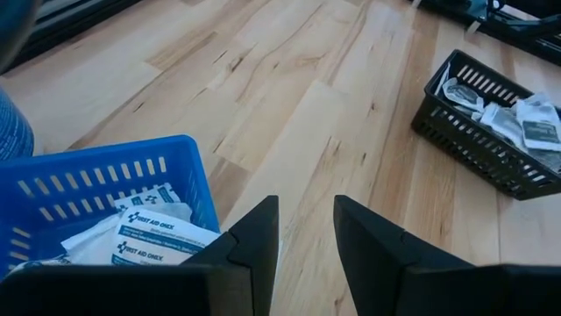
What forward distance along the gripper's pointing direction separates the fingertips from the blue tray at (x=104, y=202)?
Something like 7.0 cm.
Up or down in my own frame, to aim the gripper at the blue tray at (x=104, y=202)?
You'd move down.
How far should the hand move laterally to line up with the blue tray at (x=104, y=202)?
Estimate: 12.9 cm left.
